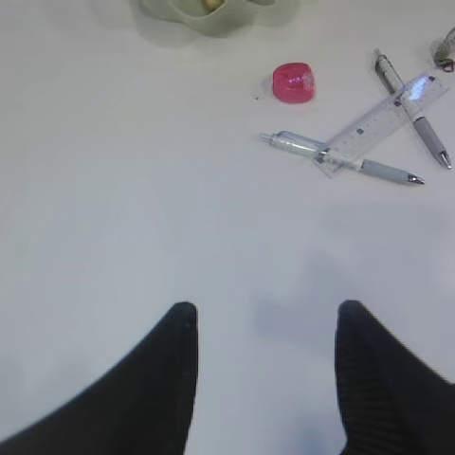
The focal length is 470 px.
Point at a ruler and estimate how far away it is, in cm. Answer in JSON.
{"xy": [397, 109], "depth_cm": 43.6}
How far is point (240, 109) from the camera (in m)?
0.442
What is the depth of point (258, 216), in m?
0.389
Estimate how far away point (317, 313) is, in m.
0.352
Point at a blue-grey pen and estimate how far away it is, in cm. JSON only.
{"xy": [292, 142], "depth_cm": 41.7}
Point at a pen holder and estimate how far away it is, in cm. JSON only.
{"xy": [214, 18], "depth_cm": 46.1}
